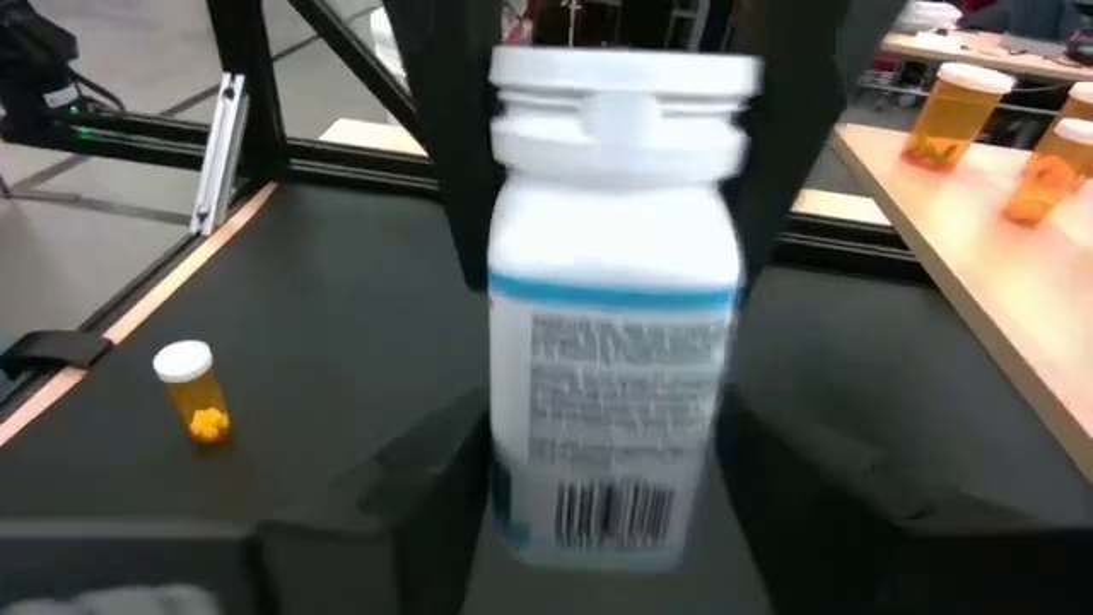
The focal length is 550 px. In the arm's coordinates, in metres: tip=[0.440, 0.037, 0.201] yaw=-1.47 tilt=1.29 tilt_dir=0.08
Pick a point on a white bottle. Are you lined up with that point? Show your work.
White bottle: pixel (617, 342)
Spot straight below the gripper: (602, 403)
Error right in the image ≈ -0.004 m
Error up in the image ≈ -0.016 m (as if seen from straight overhead; perspective puts the point's pixel above the landing spot)
Image right, in the arm's axes = (cos(yaw), sin(yaw)) = (cos(-1.47), sin(-1.47)) = (0.101, -0.995)
Image up, in the arm's axes = (-sin(yaw), cos(yaw)) = (0.995, 0.101)
Move = error right * image right + error up * image up = -0.004 * (0.101, -0.995) + (-0.016) * (0.995, 0.101) = (-0.016, 0.002) m
New position = tip + move = (0.440, 0.037) + (-0.016, 0.002) = (0.424, 0.039) m
Distance to move = sqrt((-0.016)^2 + 0.002^2) = 0.016 m
Lined up (within 0.02 m)? 0.016 < 0.02, so yes
